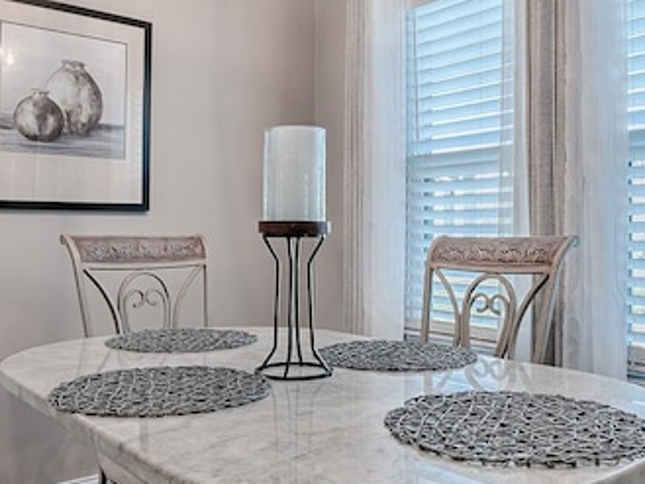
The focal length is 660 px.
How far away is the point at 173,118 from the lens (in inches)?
121

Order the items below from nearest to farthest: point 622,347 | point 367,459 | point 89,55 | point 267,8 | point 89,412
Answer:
point 367,459
point 89,412
point 622,347
point 89,55
point 267,8

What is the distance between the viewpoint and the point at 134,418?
41.7 inches

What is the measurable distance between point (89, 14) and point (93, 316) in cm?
124

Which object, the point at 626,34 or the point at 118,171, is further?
the point at 118,171

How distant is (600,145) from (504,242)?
58 cm

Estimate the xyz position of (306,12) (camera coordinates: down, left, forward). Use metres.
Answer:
(-1.22, 0.07, 3.58)

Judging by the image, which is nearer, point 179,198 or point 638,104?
point 638,104

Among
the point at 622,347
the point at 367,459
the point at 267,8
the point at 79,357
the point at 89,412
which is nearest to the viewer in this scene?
the point at 367,459

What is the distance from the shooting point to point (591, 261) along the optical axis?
7.02 ft

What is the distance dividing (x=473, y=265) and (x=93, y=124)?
1.75 meters

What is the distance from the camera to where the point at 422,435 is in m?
0.92

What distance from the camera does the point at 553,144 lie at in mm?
2306

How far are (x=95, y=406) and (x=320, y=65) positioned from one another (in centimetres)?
277

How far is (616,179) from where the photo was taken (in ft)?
6.97

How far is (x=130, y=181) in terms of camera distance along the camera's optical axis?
9.61 ft

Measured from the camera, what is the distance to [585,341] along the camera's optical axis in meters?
2.15

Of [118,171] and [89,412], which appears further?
[118,171]

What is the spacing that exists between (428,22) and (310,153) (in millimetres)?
1984

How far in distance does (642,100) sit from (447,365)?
133cm

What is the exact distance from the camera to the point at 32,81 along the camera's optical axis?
2.70 m

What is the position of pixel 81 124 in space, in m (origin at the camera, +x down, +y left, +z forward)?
(-0.48, 0.97, 2.80)

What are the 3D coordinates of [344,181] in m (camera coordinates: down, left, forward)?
(-0.30, -0.11, 3.28)
